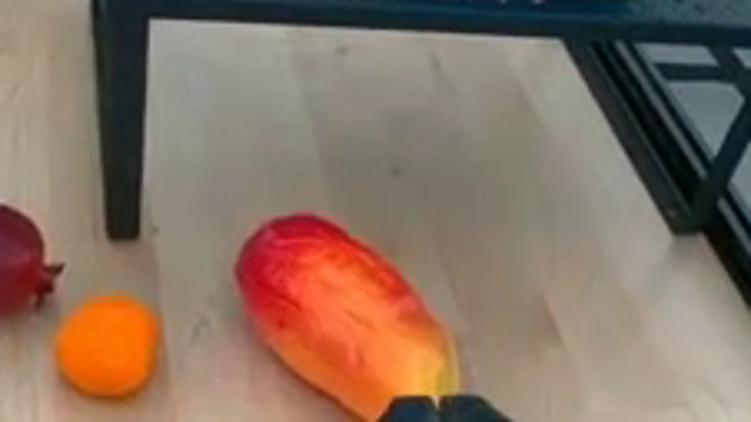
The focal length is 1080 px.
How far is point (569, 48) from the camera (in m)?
0.70
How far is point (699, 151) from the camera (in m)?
0.61
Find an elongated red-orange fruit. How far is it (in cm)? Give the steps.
Location: (340, 317)
Opposite edges: (294, 371), (395, 270)
Apparent size = √((395 - 294)² + (371 - 270)²) = 143 px
True size ≈ 5.9 cm
Depth = focal length × true size / apparent size = 1080 × 5.9 / 143 = 44.6 cm
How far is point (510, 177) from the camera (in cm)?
59.7
